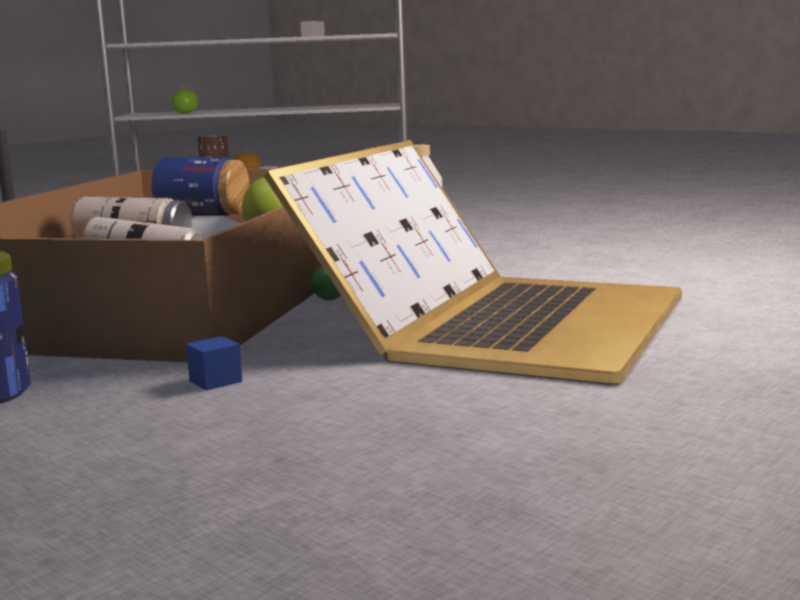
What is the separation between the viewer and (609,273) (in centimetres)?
125.9

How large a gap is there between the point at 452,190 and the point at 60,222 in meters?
0.96

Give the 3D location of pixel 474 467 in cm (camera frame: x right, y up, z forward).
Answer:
(5.2, -11.6, 67.9)

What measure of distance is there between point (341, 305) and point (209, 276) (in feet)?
0.82

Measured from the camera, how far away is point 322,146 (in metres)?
3.36

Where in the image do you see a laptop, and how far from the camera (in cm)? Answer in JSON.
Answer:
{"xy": [451, 280], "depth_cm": 110.1}

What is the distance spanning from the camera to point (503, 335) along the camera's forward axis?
0.95m

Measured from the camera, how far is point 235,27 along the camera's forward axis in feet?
15.48

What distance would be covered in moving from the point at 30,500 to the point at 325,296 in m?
0.55

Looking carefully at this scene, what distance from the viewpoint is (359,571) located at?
1.791 ft

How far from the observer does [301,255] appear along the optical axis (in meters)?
1.16

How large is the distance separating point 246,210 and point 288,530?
73.4 centimetres

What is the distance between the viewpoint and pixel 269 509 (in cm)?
62.6

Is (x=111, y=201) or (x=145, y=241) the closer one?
(x=145, y=241)

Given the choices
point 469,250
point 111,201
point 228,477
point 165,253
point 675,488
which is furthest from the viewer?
point 111,201

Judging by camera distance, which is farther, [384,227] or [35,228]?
[35,228]

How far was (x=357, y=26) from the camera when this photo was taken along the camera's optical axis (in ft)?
14.59

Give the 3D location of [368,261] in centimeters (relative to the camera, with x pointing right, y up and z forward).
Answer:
(-3.2, 3.9, 98.1)
